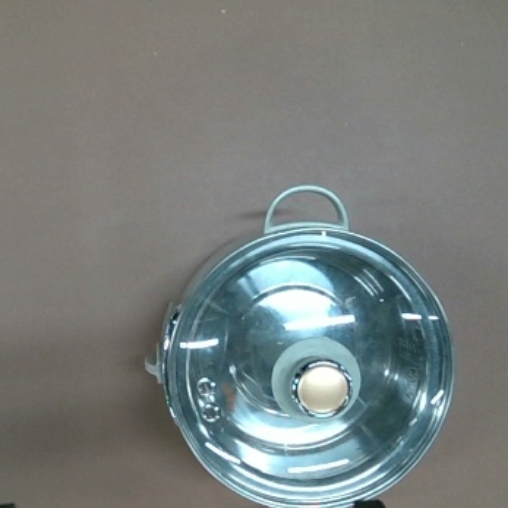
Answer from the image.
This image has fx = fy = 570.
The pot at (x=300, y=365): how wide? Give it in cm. 24.2 cm
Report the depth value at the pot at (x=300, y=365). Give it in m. 0.425 m
